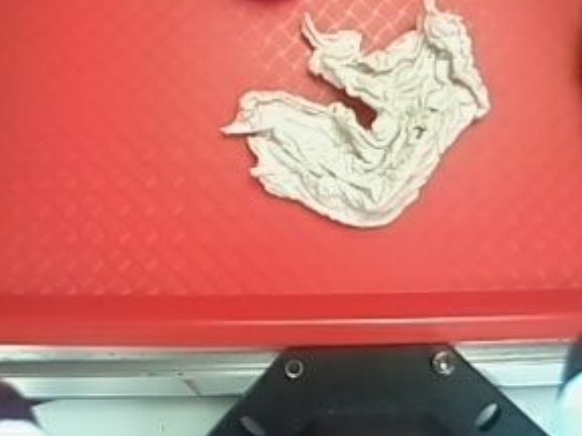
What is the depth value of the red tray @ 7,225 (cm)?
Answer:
approximately 31.6 centimetres
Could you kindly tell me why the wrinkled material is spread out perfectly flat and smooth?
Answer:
It actually isn't flat and smooth, as it is bunched up and full of creases.
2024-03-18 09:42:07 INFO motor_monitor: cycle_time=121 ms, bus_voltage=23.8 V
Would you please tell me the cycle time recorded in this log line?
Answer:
121 ms
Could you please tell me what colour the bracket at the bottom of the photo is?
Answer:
Black.
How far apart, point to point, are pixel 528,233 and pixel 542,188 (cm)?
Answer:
approximately 2.2 centimetres
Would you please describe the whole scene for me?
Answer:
A crumpled, pale piece of cloth-like or paper-like material lies on a red surface with a faint textured pattern. Below the red edge there is a silvery metal strip, with a dark bracket fixed in front of it. Parts of dark objects can just be seen at the lower corners.
